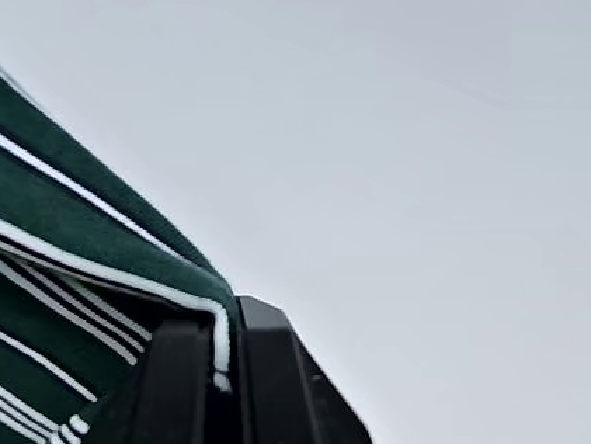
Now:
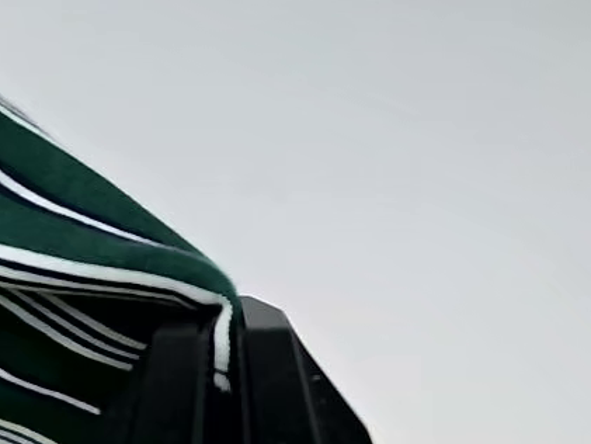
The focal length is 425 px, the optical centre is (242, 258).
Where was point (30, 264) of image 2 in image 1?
moved
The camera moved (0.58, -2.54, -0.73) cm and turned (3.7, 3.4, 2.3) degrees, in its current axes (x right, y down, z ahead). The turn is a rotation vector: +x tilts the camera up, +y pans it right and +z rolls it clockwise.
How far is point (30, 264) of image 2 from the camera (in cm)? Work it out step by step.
Same point in image 1: it moved, so can't triangulate
Depth ~ 8.4 cm
